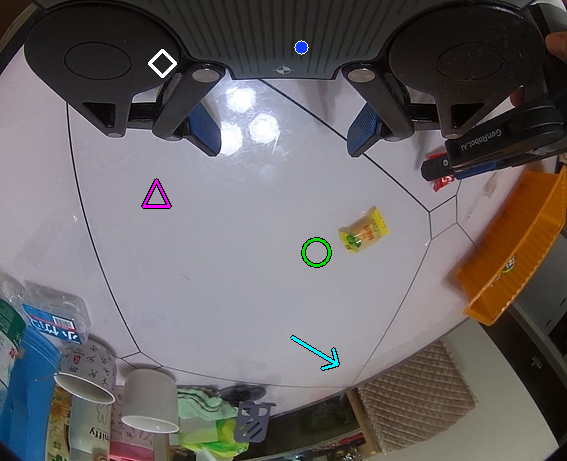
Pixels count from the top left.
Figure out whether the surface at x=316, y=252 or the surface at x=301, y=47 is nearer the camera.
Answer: the surface at x=301, y=47
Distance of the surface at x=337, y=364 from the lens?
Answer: 395 mm
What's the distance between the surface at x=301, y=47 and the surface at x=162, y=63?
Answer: 32 mm
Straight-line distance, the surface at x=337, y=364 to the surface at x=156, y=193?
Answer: 388 mm
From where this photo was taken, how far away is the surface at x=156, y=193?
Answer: 190 mm
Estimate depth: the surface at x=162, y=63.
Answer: 50 mm
